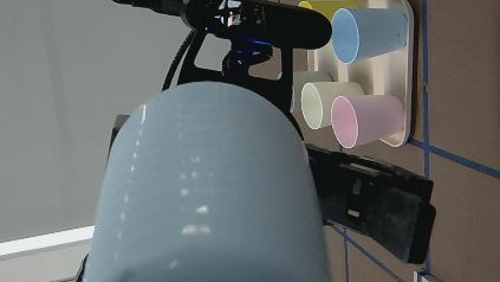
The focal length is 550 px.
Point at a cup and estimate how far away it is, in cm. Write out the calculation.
Location: (364, 32)
Endpoints: (369, 8), (369, 56)
Size in pixels = 56 − 8 = 48 px
Physical size ≈ 6.3 cm
Distance = focal length × physical size / size in pixels = 550 × 6.3 / 48 = 72.2 cm
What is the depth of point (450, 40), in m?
0.675
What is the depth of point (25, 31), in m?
2.231
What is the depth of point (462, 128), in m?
0.680
